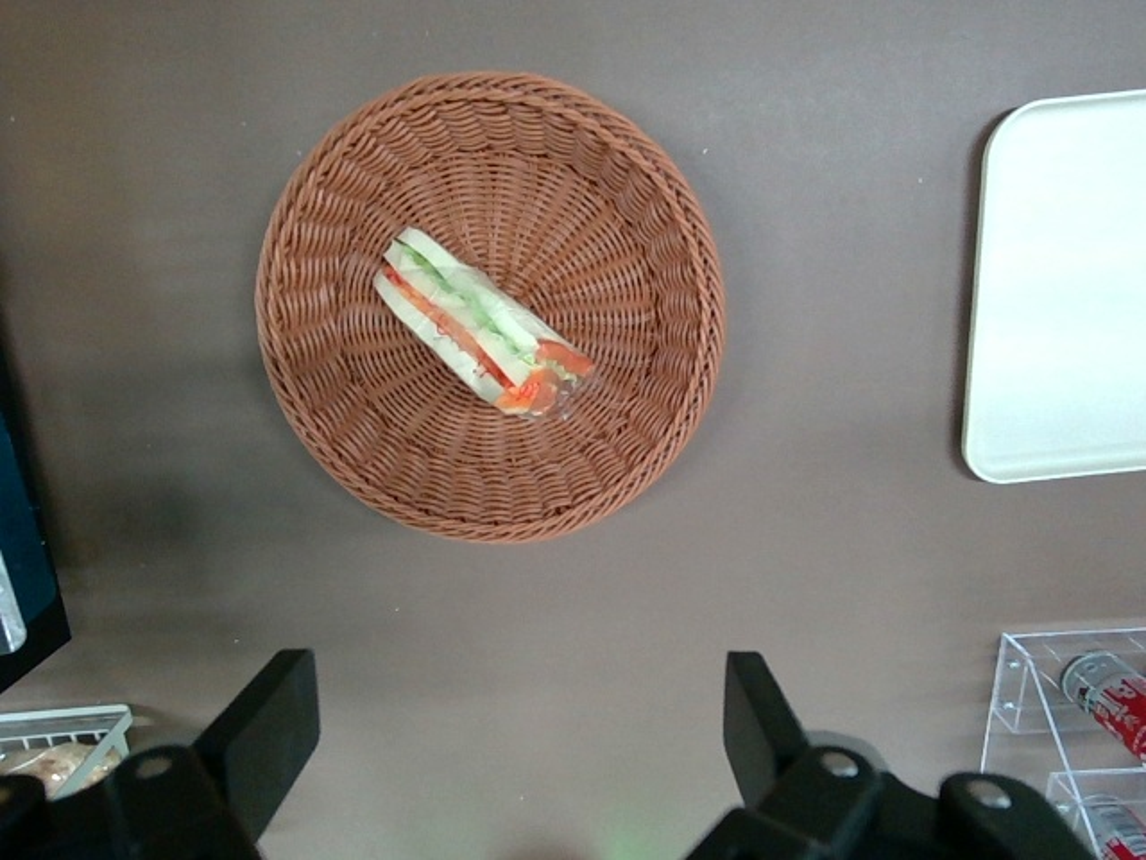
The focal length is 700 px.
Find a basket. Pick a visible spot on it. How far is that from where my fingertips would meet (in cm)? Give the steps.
Where the fingertips would meet: pixel (526, 661), depth ~ 16.3 cm
Basket: pixel (616, 217), depth ~ 46.2 cm
Ahead = object depth - fingertip depth = 46.2 - 16.3 = 29.9 cm
Right of the fingertips ~ 3.8 cm
Down from the fingertips ~ -20.0 cm
Straight-line distance = sqrt(ahead**2 + right**2 + down**2) = sqrt(29.9**2 + 3.8**2 + (-20.0)**2) = 36.2 cm
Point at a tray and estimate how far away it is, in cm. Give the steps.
Position in the image: (1066, 287)
Opposite edges: (1053, 99), (1053, 479)
Size in pixels = 479 - 99 = 380 px
True size ~ 26.8 cm
Depth = focal length * true size / size in pixels = 700 * 26.8 / 380 = 49.4 cm
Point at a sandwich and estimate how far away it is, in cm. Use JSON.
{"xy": [480, 325], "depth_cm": 39.0}
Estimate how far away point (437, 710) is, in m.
0.585
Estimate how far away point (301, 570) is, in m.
0.543
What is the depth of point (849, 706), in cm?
59.2
